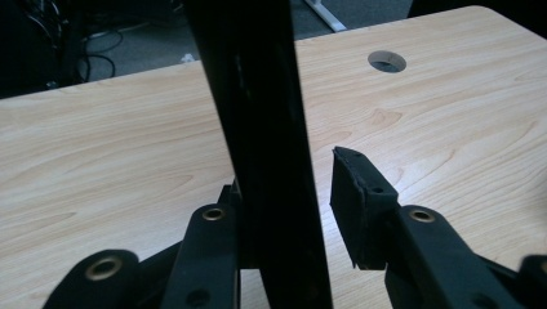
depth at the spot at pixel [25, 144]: 10.7 inches
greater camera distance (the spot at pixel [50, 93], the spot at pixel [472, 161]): the spot at pixel [50, 93]
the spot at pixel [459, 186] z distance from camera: 10.0 inches
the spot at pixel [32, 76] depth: 44.6 inches
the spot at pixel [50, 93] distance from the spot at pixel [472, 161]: 18.0 inches
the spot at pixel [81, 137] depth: 11.0 inches
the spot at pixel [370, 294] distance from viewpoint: 7.8 inches
